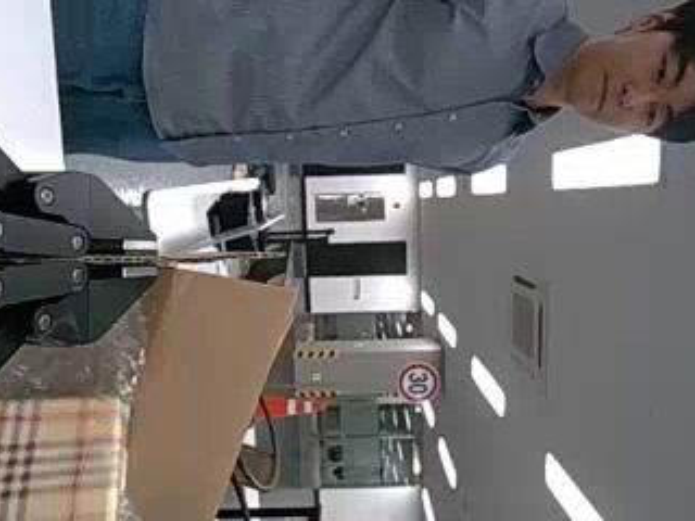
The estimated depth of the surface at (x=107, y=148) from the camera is 0.83 metres.
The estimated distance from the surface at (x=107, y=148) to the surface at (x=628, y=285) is 2.79 metres.
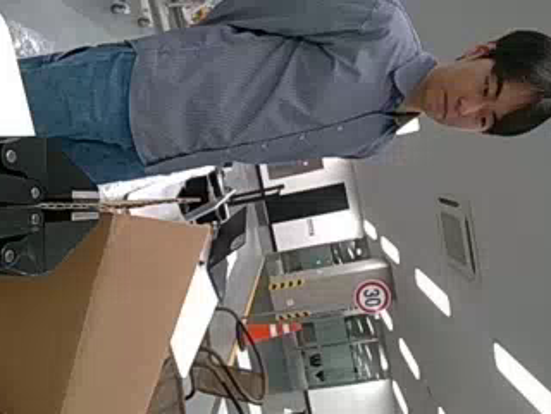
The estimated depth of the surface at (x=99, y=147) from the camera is 0.83 metres.
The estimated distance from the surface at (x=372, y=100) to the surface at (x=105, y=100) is 0.56 metres.
